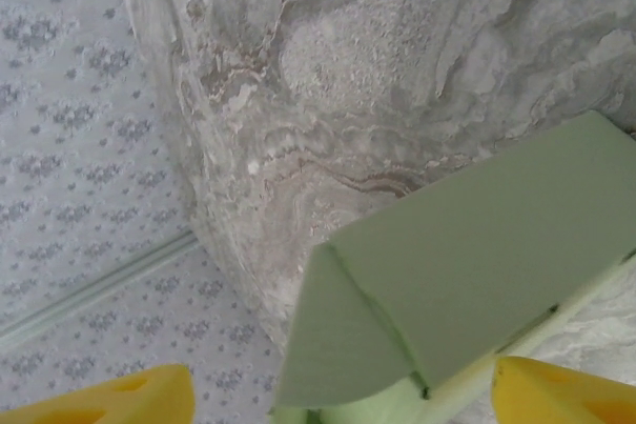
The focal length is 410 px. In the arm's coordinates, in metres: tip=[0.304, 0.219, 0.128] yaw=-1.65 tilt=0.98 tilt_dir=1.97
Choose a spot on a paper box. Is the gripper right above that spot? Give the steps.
Paper box: pixel (495, 235)
Going straight down, the gripper lands at: (602, 175)
Gap right in the picture ≈ 0.001 m
Gap up in the picture ≈ 0.019 m, after correcting for the viewing angle (in raw pixels, the point is below the landing spot)
Picture right, in the arm's axes = (cos(yaw), sin(yaw)) = (cos(-1.65), sin(-1.65)) = (-0.079, -0.997)
Picture up, in the arm's axes = (-sin(yaw), cos(yaw)) = (0.997, -0.079)
Move = gap right * picture right + gap up * picture up = 0.001 * (-0.079, -0.997) + 0.019 * (0.997, -0.079) = (0.019, -0.002) m
New position = tip + move = (0.304, 0.219) + (0.019, -0.002) = (0.323, 0.217) m
Length of the move = sqrt(0.019^2 + (-0.002)^2) = 0.019 m
Lined up (within 0.02 m)? 0.019 < 0.02, so yes
